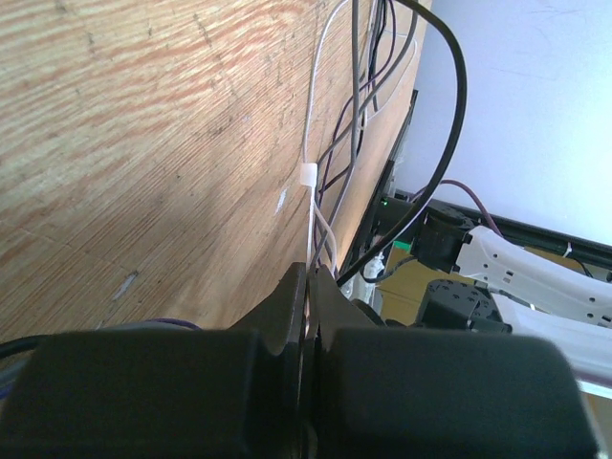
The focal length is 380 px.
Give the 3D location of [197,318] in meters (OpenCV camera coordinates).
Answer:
(-0.043, 0.034, 0.146)

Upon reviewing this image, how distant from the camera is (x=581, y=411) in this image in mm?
30

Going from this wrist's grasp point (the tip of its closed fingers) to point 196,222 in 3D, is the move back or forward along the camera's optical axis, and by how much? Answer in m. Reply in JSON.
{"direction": "back", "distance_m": 0.025}

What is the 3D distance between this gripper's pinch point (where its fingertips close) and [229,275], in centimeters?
3.0

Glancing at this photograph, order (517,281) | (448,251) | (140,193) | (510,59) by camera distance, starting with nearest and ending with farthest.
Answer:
1. (140,193)
2. (517,281)
3. (448,251)
4. (510,59)

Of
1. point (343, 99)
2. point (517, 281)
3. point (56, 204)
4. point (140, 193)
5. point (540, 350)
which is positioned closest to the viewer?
point (540, 350)

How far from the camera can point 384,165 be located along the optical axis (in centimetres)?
60.9

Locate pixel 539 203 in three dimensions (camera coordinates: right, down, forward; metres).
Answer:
(0.504, -0.059, 0.802)

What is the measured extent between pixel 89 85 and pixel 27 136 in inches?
0.63

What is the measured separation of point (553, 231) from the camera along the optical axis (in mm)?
845

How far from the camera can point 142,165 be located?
0.306 ft

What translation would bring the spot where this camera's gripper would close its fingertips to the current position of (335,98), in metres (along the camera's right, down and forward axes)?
(0.024, -0.101, 0.086)

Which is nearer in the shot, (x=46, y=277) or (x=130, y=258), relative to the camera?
(x=46, y=277)

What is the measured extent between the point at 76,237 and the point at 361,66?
0.797 ft

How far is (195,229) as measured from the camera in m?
0.125

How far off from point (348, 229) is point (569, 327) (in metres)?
0.239

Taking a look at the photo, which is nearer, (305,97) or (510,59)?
(305,97)

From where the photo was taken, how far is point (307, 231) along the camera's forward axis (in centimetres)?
26.6

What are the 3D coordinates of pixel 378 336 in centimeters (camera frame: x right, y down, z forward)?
(0.7, 1.0, 3.4)

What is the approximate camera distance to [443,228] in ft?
1.693

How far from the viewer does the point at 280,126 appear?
0.167 meters

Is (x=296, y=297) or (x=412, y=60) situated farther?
(x=412, y=60)

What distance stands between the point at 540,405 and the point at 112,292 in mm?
96

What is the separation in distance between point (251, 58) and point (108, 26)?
6.0 centimetres

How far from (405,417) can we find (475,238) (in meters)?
0.510

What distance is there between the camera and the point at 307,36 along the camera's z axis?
0.166 metres

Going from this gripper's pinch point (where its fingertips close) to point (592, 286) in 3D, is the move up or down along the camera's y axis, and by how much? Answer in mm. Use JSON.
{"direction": "down", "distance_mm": 46}
